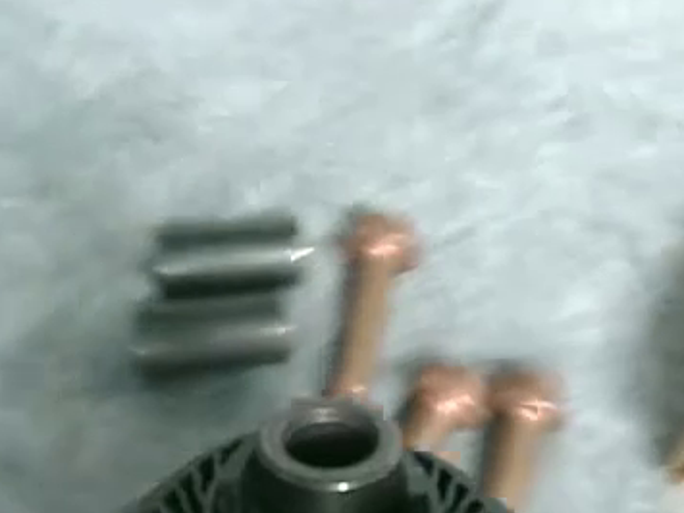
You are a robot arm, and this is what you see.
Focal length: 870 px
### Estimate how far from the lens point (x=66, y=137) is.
Approximately 23.3 cm.

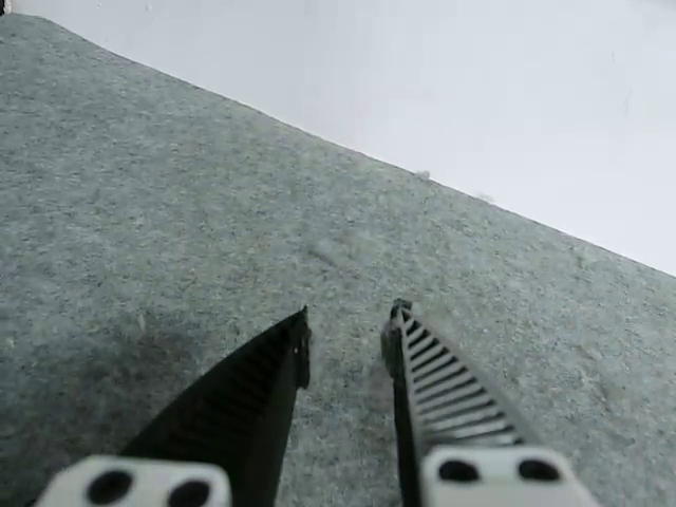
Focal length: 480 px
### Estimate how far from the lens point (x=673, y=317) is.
Approximately 38.6 cm.

